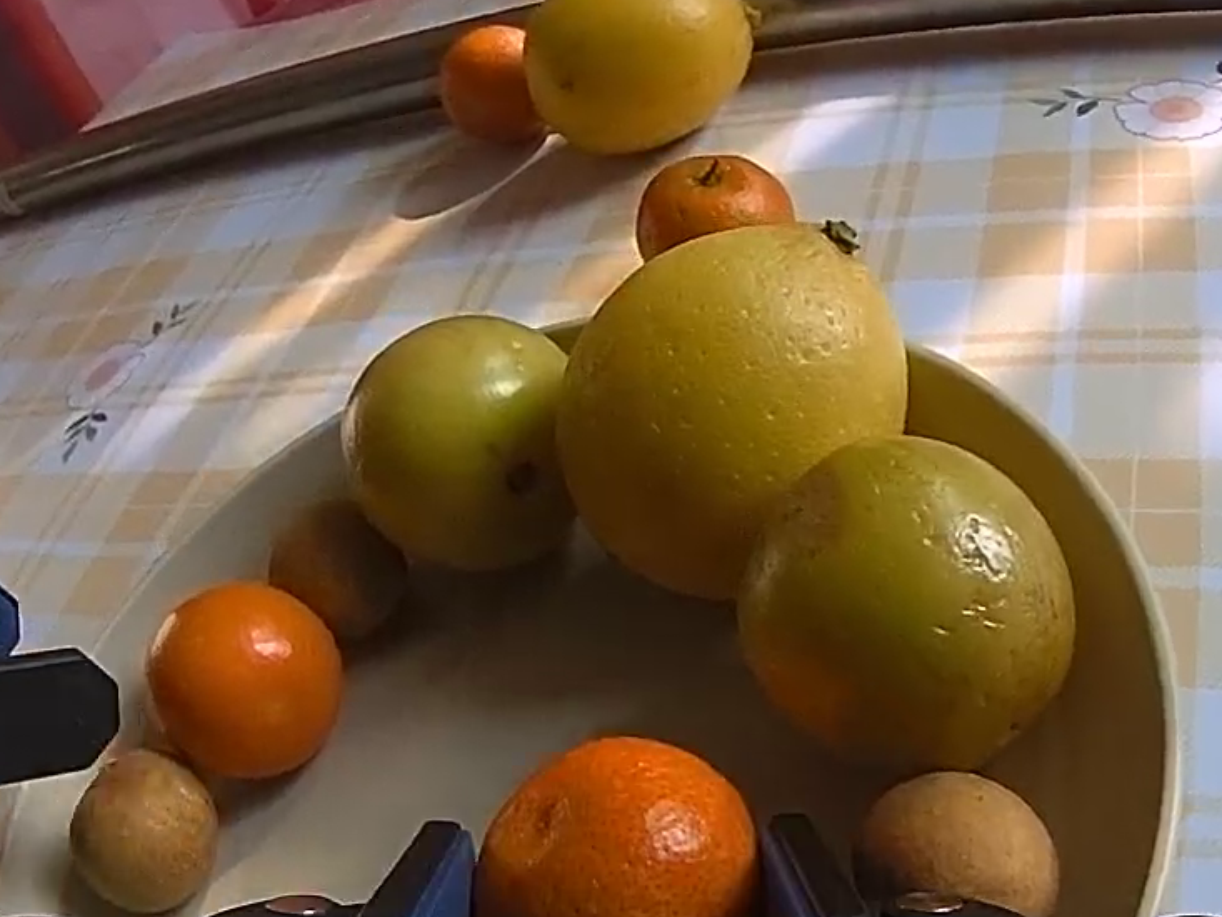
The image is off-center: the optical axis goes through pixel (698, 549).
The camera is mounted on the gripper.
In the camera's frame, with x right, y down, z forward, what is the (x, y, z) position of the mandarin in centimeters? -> [0.0, 3.3, 12.8]
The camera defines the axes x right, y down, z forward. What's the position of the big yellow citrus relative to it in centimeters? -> [1.7, -2.1, 18.2]
